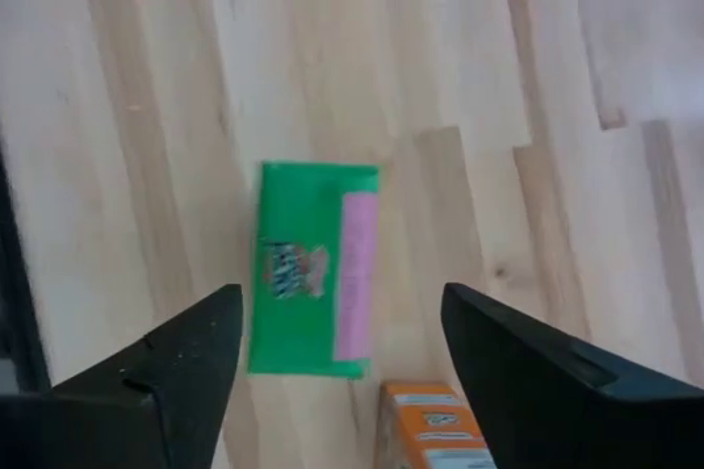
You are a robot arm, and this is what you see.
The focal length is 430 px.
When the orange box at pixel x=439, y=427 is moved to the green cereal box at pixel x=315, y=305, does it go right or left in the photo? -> left
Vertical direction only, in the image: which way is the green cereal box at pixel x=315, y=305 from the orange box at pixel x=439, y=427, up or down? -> up
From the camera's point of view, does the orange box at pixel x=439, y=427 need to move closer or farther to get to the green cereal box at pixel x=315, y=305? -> closer
